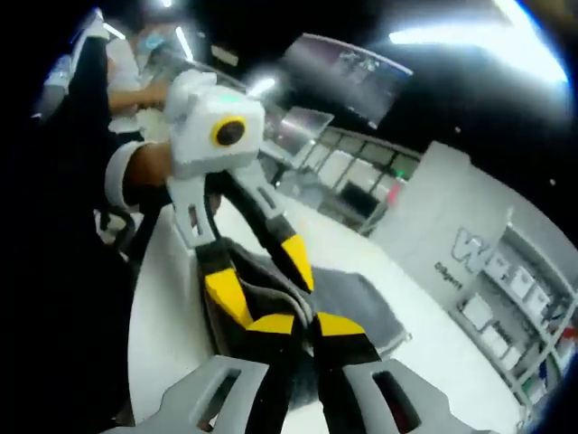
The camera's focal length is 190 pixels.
Q1. How far does the camera sit from the towel @ (361, 303) (mm)? Number only.
A1. 279

Q2. How far does the camera sit from point (348, 70) (mm)? Number only.
A2. 595

Q3. How far does the camera sit from point (271, 226) (mm)? Number only.
A3. 155

Q4. How far does the camera sit from point (167, 184) (mm)? Number only.
A4. 127

